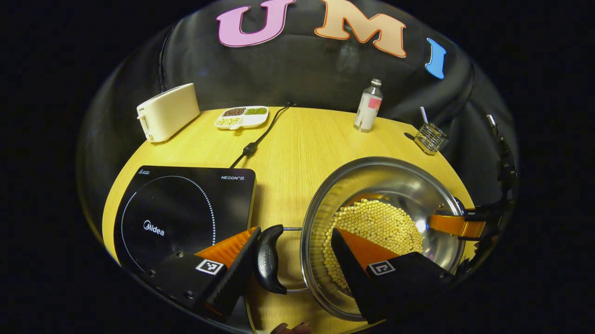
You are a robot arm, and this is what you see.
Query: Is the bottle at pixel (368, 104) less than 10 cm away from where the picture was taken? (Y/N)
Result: N
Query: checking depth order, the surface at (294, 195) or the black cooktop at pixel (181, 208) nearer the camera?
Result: The black cooktop at pixel (181, 208)
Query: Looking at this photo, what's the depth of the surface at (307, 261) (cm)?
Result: Approx. 9.5 cm
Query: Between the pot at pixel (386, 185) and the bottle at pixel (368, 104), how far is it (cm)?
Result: Approx. 27.0 cm
